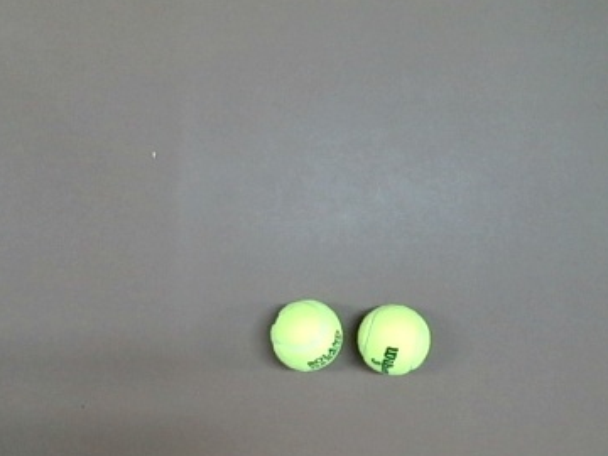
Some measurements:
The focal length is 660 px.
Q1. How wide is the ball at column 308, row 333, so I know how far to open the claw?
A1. Close to 6.5 centimeters.

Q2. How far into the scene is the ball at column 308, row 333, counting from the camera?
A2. 59.1 centimeters from the camera.

